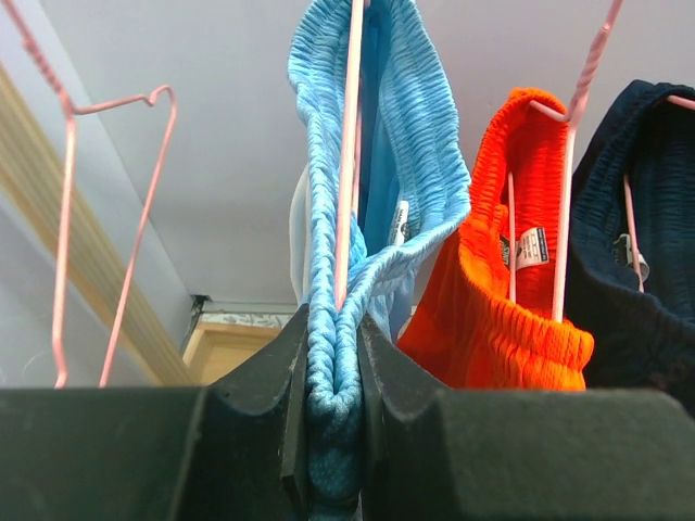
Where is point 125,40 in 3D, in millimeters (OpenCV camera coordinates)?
(-228, -239, 450)

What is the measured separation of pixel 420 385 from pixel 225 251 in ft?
2.050

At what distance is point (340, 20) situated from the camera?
0.173 meters

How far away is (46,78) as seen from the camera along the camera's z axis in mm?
407

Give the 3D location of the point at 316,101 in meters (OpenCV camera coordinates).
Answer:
(-0.008, -0.061, 0.160)

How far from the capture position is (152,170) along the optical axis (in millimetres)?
570

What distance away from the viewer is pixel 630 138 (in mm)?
321

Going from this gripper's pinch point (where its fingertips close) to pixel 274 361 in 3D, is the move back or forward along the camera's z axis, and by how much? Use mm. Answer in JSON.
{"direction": "back", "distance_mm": 56}

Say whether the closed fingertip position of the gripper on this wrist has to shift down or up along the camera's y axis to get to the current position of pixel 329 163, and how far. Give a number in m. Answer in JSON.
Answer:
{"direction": "up", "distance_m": 0.053}

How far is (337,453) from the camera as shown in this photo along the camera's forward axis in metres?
0.095

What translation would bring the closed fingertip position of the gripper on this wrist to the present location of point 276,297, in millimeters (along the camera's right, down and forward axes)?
(-108, 40, 595)

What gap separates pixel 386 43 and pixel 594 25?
37.3cm

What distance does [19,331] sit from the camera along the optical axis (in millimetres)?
385

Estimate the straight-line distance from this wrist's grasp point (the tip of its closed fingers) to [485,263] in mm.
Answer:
144

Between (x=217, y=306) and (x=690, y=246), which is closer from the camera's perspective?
(x=690, y=246)

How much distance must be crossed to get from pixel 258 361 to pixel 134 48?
0.487 m

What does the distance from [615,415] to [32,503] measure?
43 mm

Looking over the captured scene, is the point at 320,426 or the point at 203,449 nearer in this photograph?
the point at 203,449

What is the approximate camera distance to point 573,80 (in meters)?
0.463

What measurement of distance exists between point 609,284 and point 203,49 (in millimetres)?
439

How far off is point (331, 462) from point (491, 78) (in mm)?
479

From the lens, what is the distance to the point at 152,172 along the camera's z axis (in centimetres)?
57.1

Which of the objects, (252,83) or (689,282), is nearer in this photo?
(689,282)

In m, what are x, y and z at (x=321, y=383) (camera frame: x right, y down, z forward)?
(-0.004, 0.028, 0.098)

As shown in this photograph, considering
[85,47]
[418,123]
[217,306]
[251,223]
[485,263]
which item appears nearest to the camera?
[418,123]

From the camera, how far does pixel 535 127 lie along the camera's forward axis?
31.9cm

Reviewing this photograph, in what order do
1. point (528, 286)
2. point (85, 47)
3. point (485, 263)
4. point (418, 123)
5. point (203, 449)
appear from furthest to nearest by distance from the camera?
point (85, 47) → point (528, 286) → point (485, 263) → point (418, 123) → point (203, 449)
